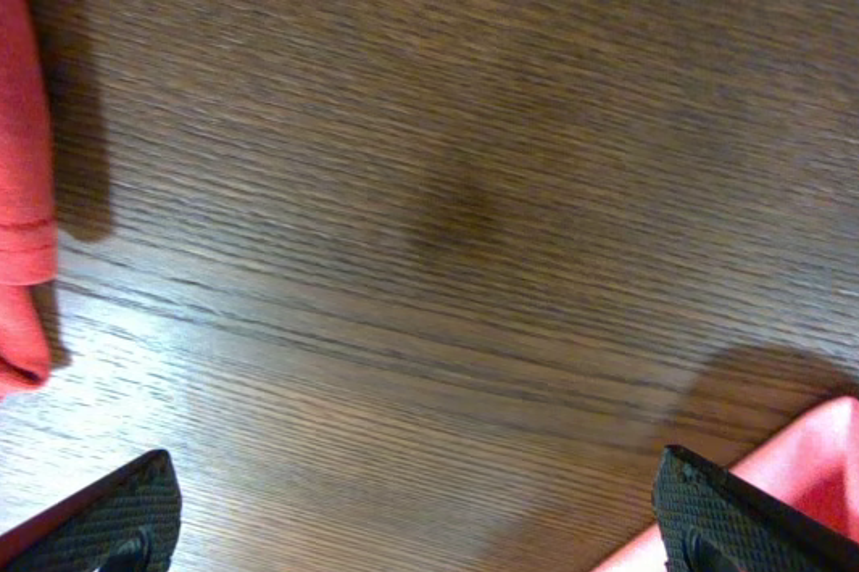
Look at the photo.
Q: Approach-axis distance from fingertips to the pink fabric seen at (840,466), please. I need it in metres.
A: Roughly 0.027 metres ahead of the tips.
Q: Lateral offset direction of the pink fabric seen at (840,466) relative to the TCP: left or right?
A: Easy: right.
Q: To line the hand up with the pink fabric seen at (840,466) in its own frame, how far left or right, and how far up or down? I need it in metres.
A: Shift 0.106 metres to the right and 0.024 metres down.
